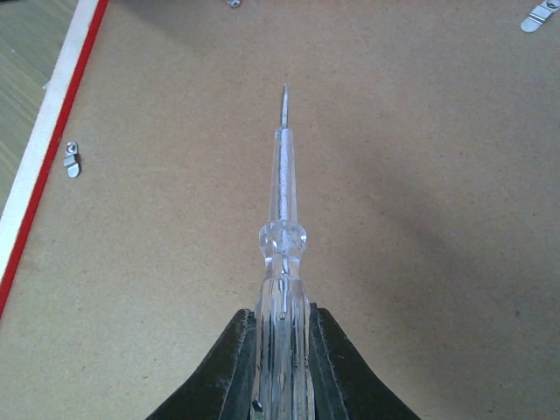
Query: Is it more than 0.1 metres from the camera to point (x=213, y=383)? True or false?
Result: False
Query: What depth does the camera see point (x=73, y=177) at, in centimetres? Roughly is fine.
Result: 21 centimetres
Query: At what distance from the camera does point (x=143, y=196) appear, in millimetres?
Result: 192 millimetres
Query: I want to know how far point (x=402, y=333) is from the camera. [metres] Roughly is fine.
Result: 0.15 metres
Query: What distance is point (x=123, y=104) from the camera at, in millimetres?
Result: 209 millimetres
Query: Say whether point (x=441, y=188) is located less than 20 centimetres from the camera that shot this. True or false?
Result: True
